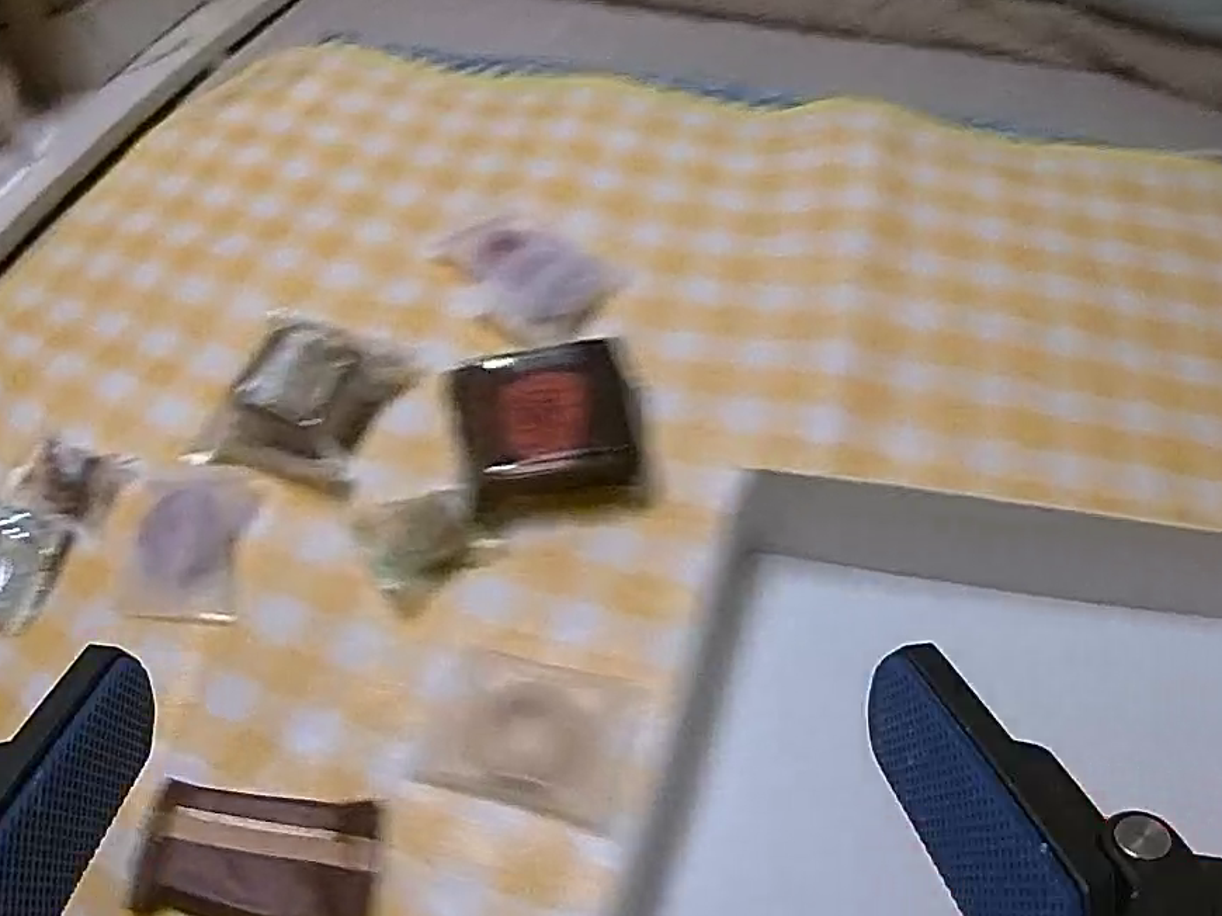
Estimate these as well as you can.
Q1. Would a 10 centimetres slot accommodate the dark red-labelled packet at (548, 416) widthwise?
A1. yes

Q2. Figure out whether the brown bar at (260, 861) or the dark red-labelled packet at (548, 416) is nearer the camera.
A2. the brown bar

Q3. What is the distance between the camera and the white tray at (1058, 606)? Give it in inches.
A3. approx. 10.7 inches

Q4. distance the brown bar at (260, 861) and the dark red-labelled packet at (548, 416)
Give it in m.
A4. approx. 0.207 metres

